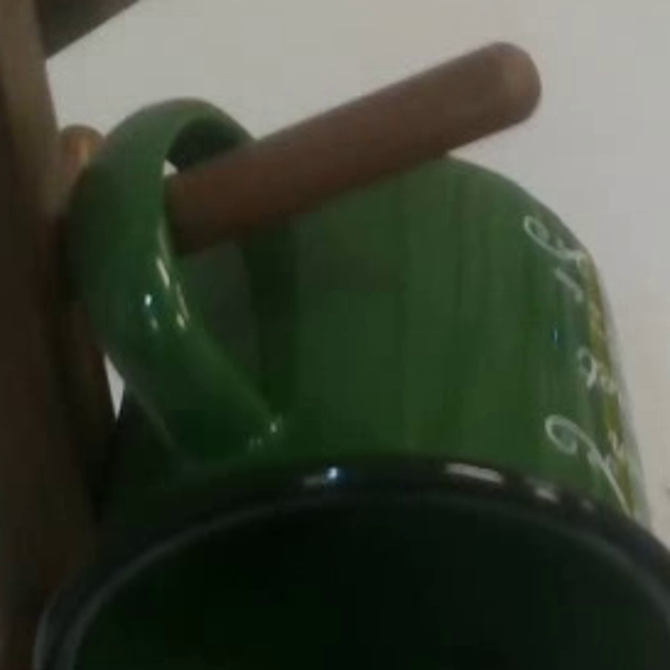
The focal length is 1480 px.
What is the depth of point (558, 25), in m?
0.653
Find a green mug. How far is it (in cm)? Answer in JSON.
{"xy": [415, 573], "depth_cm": 22.7}
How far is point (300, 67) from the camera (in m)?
0.619
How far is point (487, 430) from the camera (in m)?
0.185
